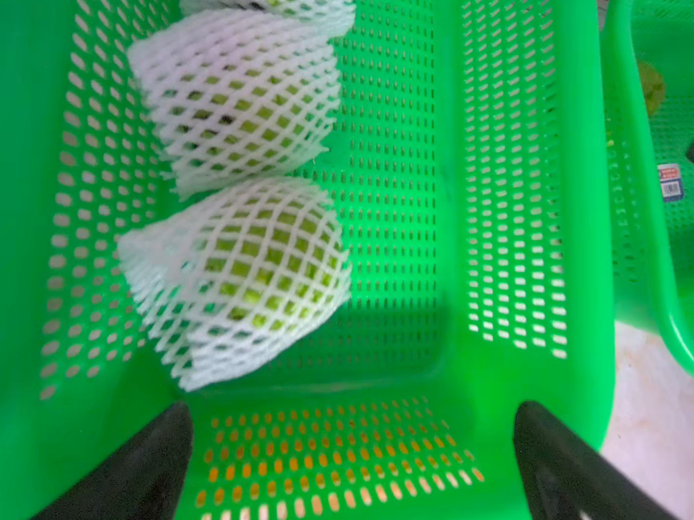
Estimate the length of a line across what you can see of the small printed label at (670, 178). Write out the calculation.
Physical span ≈ 3.6 cm
Edges: (668, 164), (674, 201)
Span in pixels = √((674 − 668)² + (201 − 164)²) = 37 px
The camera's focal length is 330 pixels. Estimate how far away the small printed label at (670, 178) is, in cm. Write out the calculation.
Depth = focal length × physical span ÷ span in pixels = 330 × 3.6 ÷ 37 = 32.1 cm
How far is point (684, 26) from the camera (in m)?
0.259
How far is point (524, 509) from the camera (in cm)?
15.3
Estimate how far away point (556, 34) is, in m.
0.200
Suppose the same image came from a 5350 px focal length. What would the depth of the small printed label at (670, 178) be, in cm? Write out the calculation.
Depth = focal length × physical span ÷ span in pixels = 5350 × 3.6 ÷ 37 = 520.5 cm
